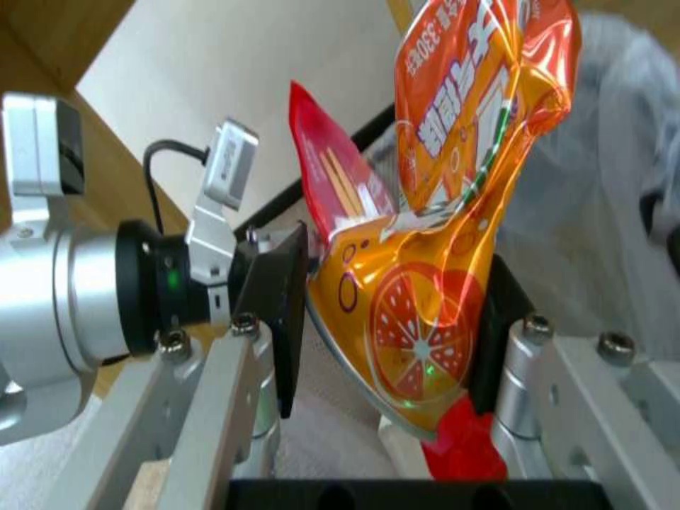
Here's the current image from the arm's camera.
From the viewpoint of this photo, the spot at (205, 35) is 0.919 metres away.
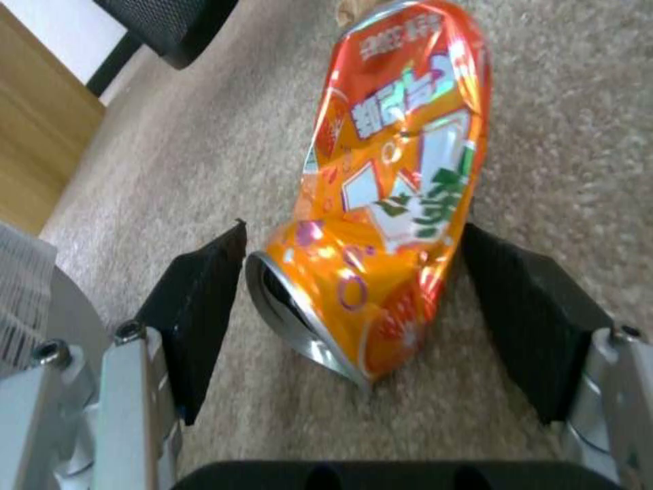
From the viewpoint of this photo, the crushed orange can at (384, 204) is 0.114 metres away.
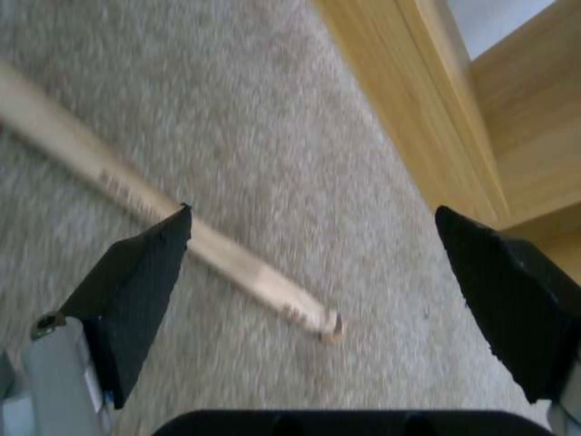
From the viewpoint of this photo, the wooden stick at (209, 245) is 0.145 metres away.
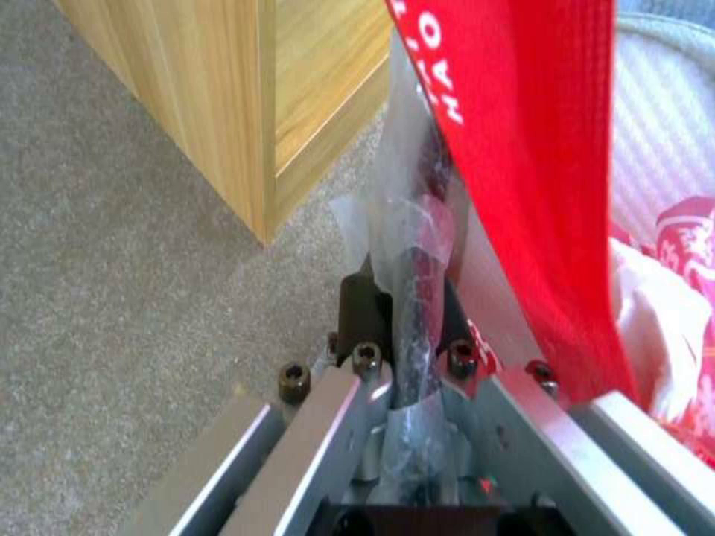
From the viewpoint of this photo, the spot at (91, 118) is 0.415 metres away.
